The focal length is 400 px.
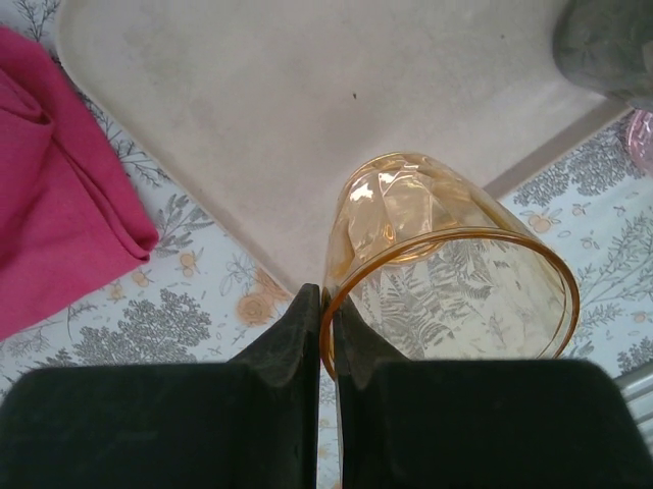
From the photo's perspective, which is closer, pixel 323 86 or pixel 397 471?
pixel 397 471

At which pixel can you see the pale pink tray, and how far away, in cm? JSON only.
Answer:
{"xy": [306, 112], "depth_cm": 26.1}

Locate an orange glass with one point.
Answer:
(438, 260)

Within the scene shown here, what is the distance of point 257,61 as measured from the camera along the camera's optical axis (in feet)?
0.821

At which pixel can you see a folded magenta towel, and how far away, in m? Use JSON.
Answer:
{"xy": [50, 204], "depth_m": 0.281}

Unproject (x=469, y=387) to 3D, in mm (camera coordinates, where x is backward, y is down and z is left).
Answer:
(-32, 12, -12)

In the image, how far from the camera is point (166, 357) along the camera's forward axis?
364 mm

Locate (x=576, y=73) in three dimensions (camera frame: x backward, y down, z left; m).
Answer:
(-0.222, -0.096, -0.143)

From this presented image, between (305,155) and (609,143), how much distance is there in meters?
0.200

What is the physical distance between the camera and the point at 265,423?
49 mm

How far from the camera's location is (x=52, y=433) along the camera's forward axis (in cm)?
3.1

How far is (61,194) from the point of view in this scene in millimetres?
278

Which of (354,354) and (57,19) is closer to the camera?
(354,354)

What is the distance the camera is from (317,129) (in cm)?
26.6

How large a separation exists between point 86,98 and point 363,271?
258mm

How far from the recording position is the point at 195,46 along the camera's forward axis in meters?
0.249

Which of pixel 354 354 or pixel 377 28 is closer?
pixel 354 354

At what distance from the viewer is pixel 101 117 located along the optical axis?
0.277m

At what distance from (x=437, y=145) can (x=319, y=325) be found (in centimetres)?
18.9

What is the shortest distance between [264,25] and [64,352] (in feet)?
1.115
